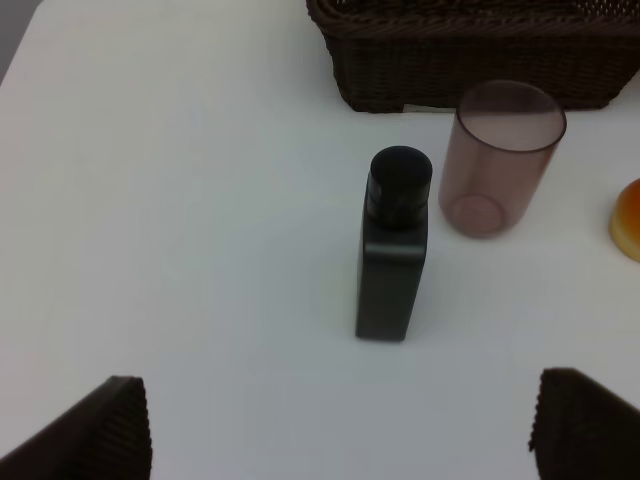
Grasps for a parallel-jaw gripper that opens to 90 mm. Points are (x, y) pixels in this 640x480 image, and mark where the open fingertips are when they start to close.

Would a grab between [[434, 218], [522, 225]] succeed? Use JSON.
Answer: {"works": false, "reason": "finger_hits_object"}

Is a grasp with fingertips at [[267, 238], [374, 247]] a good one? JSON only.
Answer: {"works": false, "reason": "misses"}

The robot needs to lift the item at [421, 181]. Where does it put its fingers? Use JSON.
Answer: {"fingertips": [[344, 216], [448, 220]]}

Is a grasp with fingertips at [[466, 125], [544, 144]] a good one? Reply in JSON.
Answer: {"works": false, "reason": "too_narrow"}

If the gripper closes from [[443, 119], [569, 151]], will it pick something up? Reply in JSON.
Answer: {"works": true}

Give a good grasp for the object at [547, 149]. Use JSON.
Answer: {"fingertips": [[434, 130], [568, 168]]}

